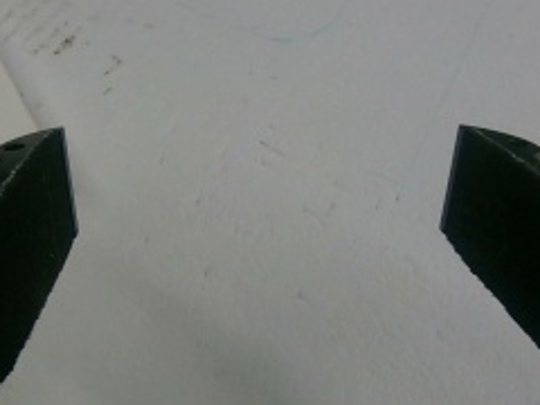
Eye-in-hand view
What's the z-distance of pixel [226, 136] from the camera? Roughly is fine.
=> Close to 23 centimetres.
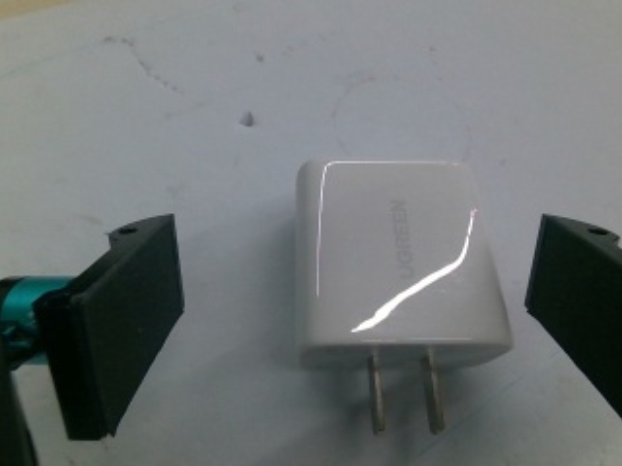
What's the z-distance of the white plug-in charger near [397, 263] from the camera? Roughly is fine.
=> Close to 9 centimetres.
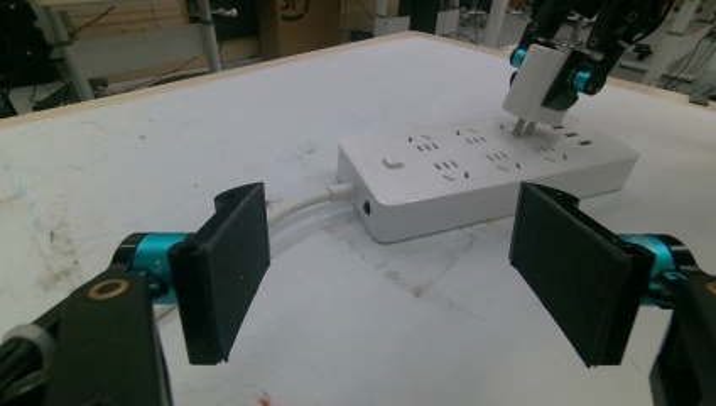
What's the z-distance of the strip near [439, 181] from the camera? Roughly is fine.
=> Close to 23 centimetres.
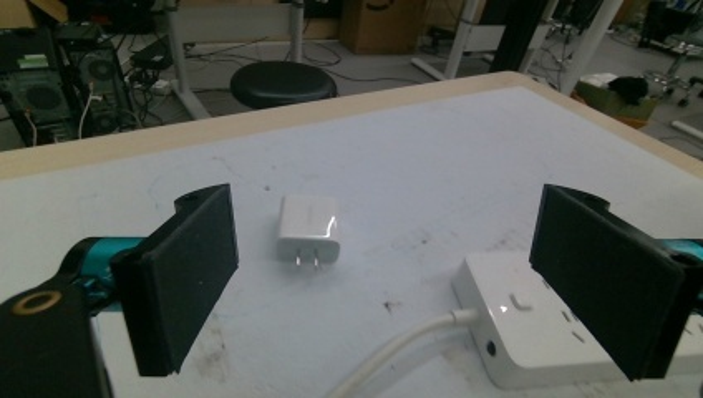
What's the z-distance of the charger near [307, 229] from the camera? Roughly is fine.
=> Close to 26 centimetres.
